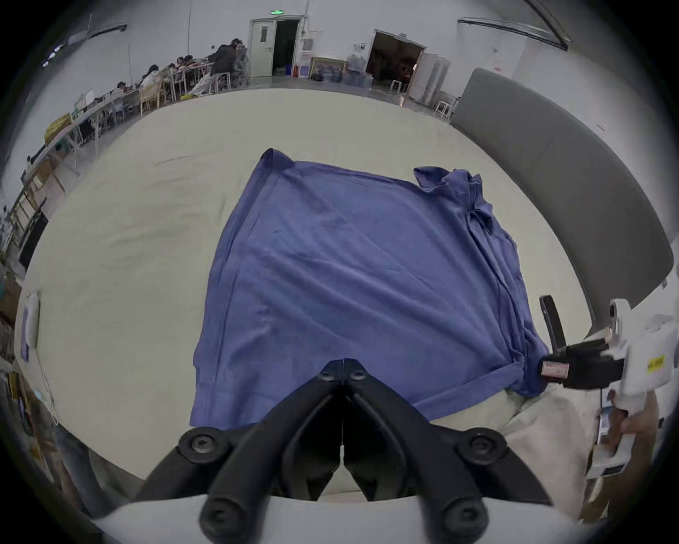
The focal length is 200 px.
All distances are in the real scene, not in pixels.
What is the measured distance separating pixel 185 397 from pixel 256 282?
14.5 cm

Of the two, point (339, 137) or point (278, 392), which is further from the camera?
point (339, 137)

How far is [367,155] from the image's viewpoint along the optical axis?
1.324ft

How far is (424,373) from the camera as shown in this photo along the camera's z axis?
16.3 centimetres

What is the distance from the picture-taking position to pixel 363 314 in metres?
0.209

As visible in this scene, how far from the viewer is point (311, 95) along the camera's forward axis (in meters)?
0.700

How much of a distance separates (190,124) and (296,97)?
46.9 cm

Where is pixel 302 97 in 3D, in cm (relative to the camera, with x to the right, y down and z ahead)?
(-16.6, -77.2, 65.9)

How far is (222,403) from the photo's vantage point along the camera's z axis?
0.136 metres

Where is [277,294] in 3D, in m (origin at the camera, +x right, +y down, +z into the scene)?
(-0.064, 0.023, 0.201)

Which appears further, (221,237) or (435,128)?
(435,128)

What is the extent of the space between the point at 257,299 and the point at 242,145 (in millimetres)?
372

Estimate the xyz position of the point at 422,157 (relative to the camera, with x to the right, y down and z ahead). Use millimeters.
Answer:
(229, -316, 467)

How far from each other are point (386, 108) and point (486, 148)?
598mm

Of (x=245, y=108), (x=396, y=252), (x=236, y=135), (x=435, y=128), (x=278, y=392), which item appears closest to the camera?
(x=278, y=392)

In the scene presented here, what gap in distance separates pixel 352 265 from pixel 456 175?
30.6 centimetres

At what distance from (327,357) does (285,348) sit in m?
0.041

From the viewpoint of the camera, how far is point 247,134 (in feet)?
1.269

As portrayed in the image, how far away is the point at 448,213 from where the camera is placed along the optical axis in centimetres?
31.4

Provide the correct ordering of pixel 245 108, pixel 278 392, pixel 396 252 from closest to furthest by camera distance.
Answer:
pixel 278 392
pixel 396 252
pixel 245 108

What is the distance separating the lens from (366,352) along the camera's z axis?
19.3 centimetres

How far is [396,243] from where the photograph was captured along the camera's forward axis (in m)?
0.269

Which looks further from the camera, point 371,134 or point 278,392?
point 371,134
